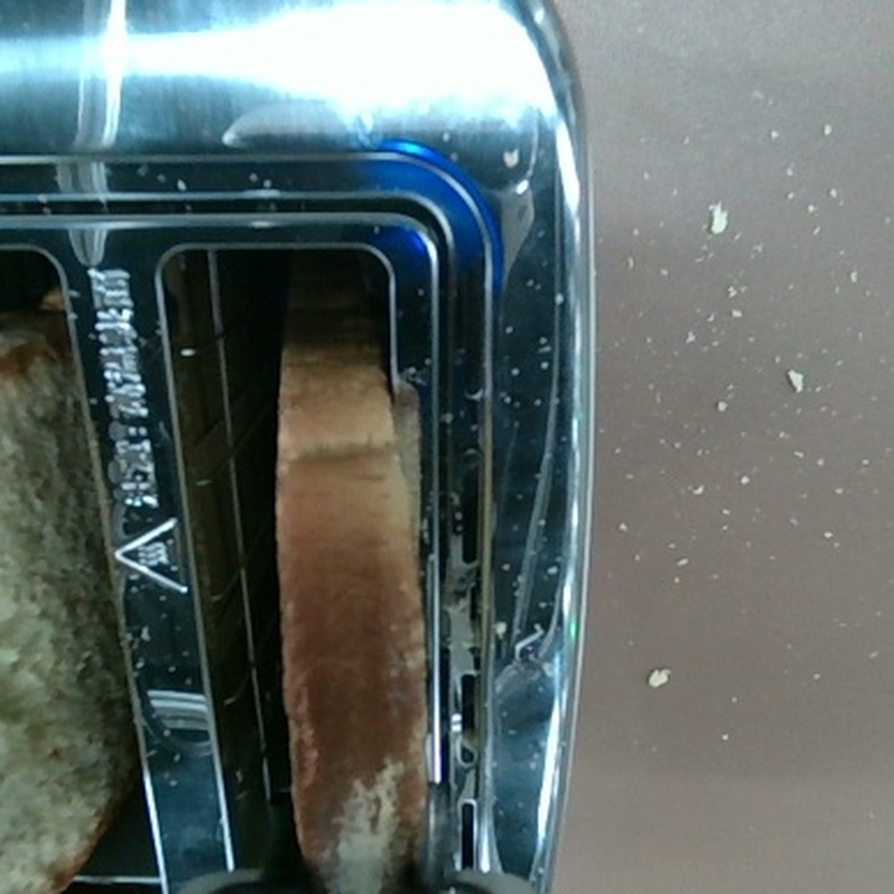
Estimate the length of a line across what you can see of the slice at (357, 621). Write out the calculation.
True size ≈ 1.8 cm
Opposite edges: (284, 625), (424, 619)
Size in pixels = √((424 − 284)² + (625 − 619)²) = 140 px
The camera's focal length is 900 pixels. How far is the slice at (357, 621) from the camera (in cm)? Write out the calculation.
Distance from the camera = focal length × true size / size in pixels = 900 × 1.8 / 140 = 11.6 cm
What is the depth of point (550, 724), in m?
0.170
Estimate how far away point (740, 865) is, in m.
0.415
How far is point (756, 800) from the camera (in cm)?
40.0
